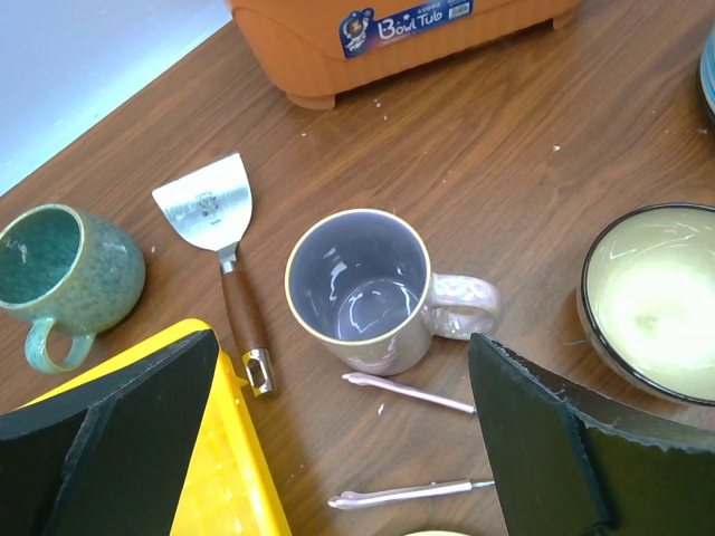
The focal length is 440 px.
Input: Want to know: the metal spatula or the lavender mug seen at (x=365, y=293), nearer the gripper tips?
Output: lavender mug
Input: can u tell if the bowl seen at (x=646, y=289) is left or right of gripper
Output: right
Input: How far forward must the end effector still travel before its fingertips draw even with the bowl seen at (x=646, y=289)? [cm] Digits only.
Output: 12.1
